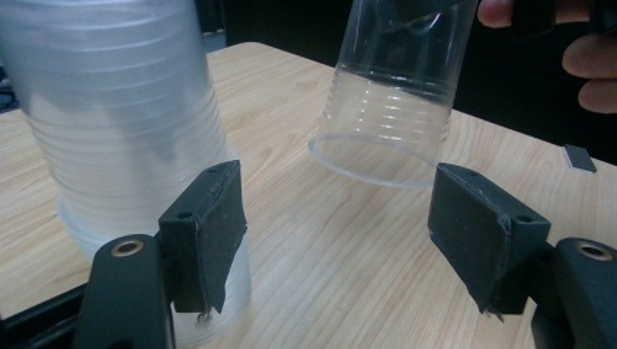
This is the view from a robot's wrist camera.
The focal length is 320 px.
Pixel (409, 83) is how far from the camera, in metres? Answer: 0.129 metres.
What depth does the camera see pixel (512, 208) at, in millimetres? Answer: 74 millimetres.
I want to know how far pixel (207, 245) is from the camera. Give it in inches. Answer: 2.8 inches.
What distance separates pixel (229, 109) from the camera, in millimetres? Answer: 367 millimetres.
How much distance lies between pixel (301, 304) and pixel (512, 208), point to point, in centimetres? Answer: 14.7 centimetres.
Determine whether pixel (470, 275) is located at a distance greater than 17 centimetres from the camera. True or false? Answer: False.
